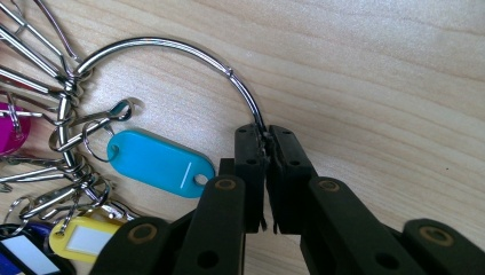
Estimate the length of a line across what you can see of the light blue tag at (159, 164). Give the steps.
Real span ≈ 2.2 cm
Endpoints: (151, 184), (169, 140)
Span in the image = sqrt((169 - 151)^2 + (184 - 140)^2) = 48 px
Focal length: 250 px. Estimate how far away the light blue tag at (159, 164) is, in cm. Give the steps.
Depth = focal length * real span / span in the image = 250 * 2.2 / 48 = 11.5 cm
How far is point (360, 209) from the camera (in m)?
0.061
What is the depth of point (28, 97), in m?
0.105
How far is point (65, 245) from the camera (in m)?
0.117
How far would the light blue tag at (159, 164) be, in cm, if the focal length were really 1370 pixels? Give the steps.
Depth = focal length * real span / span in the image = 1370 * 2.2 / 48 = 62.8 cm
